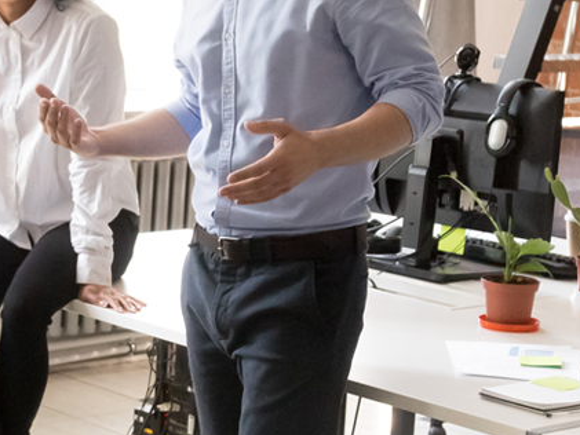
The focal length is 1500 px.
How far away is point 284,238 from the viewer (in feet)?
6.98

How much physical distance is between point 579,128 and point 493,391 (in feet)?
6.27

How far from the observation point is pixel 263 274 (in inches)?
83.8

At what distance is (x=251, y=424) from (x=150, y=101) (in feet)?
9.51

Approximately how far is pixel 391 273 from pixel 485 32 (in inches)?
112

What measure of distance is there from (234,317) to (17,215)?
963mm

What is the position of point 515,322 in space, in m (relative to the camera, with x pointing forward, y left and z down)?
(2.59, -0.36, 0.17)

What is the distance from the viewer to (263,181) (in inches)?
75.0

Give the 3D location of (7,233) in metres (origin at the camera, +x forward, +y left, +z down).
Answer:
(2.98, 0.56, 0.03)

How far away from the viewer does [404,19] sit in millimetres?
2083

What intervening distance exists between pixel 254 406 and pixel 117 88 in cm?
111

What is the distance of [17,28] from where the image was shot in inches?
119

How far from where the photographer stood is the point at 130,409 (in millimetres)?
4301

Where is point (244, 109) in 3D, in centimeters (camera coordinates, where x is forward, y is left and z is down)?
(218, 7, -16)

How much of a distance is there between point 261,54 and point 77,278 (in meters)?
0.86

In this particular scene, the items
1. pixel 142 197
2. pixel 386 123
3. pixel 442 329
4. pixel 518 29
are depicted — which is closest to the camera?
pixel 386 123

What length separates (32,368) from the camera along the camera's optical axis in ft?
9.61

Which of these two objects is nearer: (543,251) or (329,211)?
(329,211)

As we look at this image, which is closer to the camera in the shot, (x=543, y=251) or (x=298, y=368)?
(x=298, y=368)

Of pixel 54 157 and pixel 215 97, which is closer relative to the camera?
pixel 215 97

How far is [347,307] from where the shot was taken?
214cm

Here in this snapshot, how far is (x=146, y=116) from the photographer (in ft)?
8.16

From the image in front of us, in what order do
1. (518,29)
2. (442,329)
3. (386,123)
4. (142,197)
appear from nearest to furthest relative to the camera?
1. (386,123)
2. (442,329)
3. (518,29)
4. (142,197)
